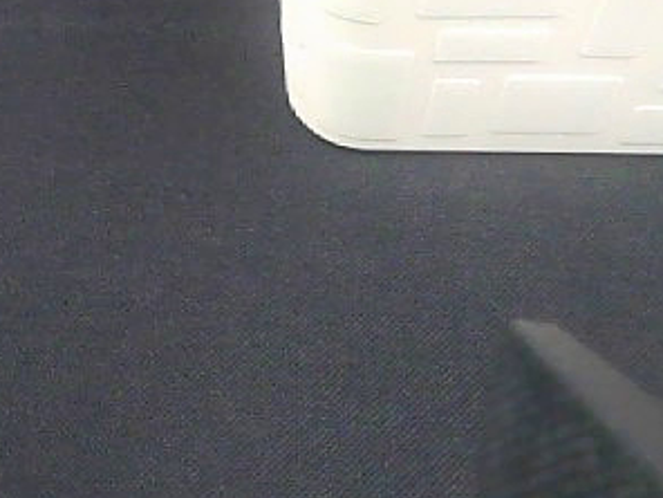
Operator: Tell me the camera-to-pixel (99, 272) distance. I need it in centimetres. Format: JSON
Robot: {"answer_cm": 40.1}
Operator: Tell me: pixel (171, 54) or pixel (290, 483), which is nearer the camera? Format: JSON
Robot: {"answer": "pixel (290, 483)"}
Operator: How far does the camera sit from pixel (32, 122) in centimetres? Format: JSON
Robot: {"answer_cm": 43.5}
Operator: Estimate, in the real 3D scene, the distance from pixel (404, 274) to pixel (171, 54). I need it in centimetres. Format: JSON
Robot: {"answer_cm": 13.8}
